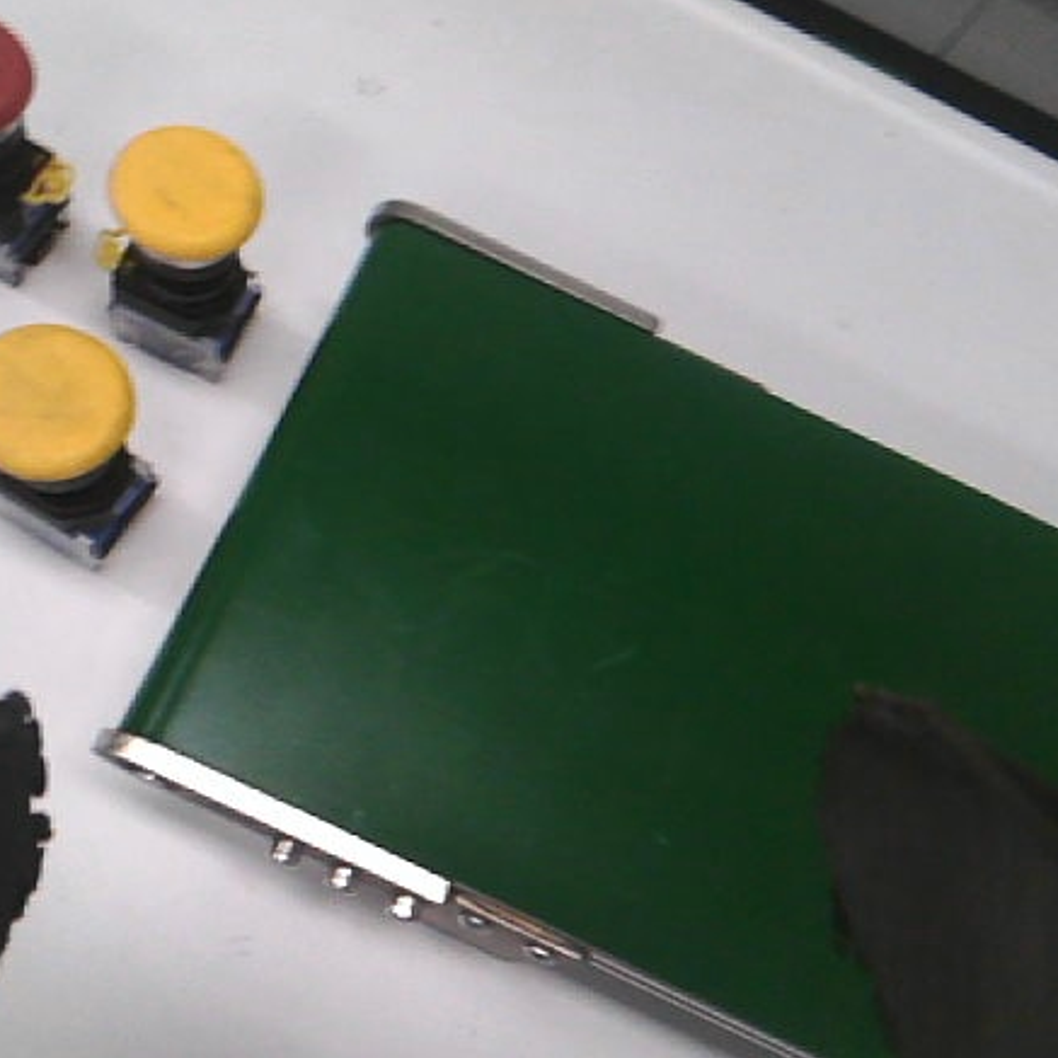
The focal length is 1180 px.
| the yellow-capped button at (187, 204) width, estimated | 37 mm |
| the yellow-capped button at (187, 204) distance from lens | 296 mm |
